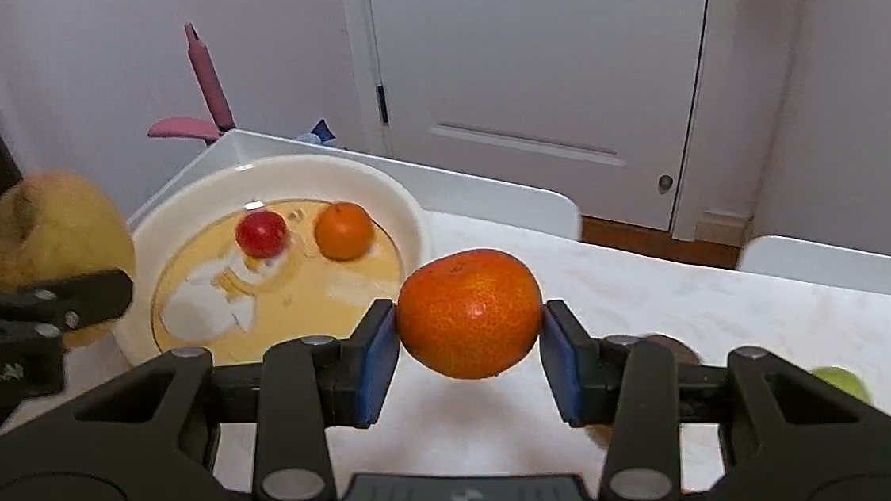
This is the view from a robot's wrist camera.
For the mandarin versus the bowl, closer to the camera is the mandarin.
Edge to edge, the small red fruit spans 3.3 cm.
From where the picture was taken, the small red fruit is about 35.6 cm away.
The mandarin seen at (469, 313) and the tabletop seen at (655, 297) are 23.8 cm apart.
